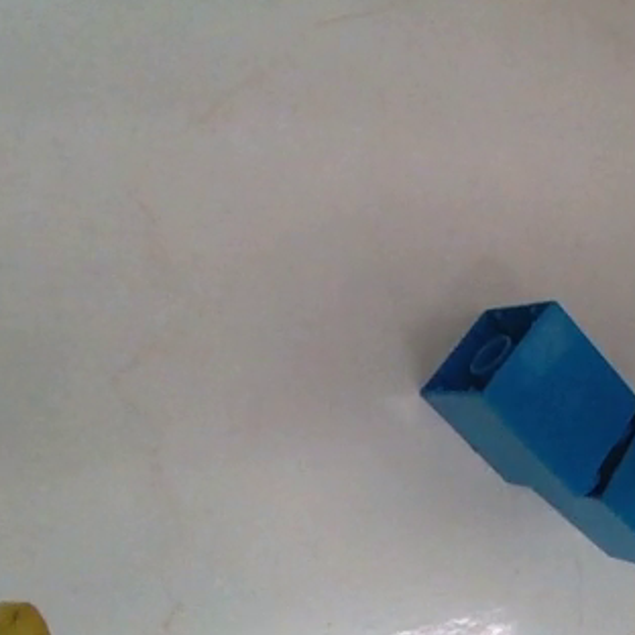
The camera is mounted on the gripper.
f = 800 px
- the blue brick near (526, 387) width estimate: 0.048 metres
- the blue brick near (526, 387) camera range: 0.192 metres
